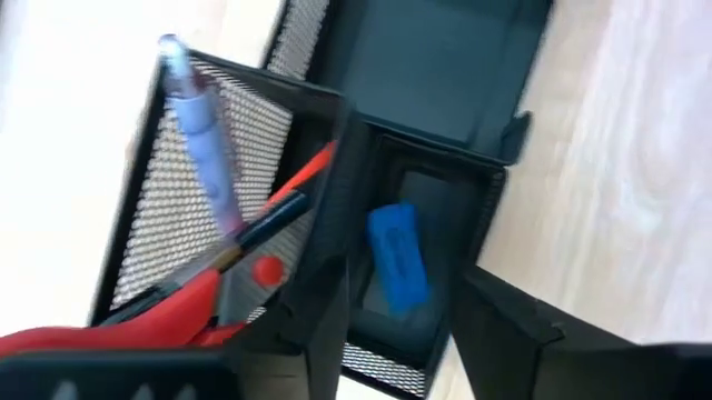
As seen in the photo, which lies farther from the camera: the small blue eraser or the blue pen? the small blue eraser
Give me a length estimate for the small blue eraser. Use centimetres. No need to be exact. 5 cm
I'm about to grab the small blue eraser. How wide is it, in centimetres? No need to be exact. 2 cm
